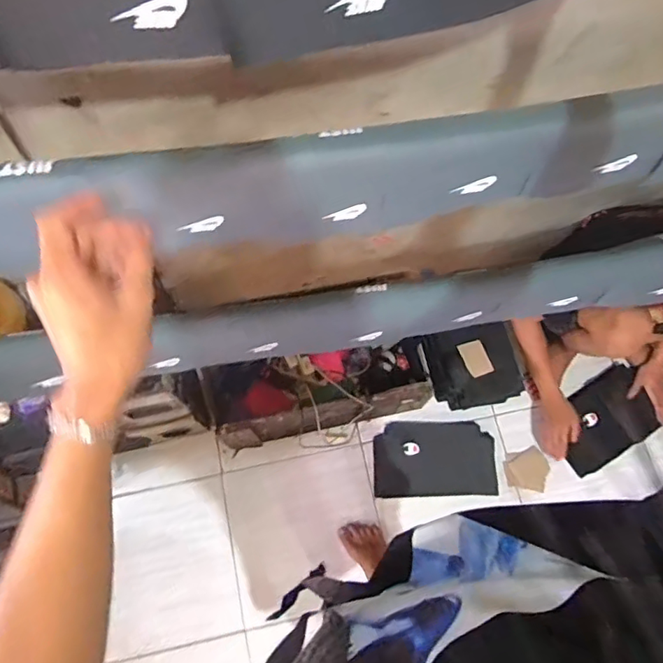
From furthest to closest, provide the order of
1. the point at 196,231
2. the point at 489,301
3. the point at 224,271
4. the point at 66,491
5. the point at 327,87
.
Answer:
the point at 224,271 → the point at 489,301 → the point at 327,87 → the point at 196,231 → the point at 66,491

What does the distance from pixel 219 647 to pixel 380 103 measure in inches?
47.00

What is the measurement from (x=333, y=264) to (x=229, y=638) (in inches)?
35.57

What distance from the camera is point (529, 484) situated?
4.636ft

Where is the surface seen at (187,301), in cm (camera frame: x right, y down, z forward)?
(-32.5, -6.9, 123.5)

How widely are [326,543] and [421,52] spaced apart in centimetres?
112.7

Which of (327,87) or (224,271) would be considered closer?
(327,87)

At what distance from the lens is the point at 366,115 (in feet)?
2.69

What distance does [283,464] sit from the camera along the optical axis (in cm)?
143.4

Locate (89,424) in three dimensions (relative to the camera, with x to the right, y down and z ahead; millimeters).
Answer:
(-158, 61, 358)

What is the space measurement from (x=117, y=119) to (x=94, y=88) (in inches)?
1.83

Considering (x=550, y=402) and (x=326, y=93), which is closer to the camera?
(x=326, y=93)

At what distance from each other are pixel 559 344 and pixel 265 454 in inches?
32.60

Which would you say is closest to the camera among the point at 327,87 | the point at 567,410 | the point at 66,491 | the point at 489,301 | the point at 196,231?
the point at 66,491

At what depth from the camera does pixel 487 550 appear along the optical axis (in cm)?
42.8

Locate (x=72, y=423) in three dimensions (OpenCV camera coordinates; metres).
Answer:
(-0.169, 0.060, 0.356)

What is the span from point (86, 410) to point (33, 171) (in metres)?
0.33

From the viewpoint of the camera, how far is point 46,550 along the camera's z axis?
35.0 cm

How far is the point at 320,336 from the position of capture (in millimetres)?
1330

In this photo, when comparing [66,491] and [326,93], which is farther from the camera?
[326,93]

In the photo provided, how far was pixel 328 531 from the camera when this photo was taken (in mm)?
1398

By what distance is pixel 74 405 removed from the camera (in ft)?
1.18

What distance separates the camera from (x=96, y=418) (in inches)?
14.20
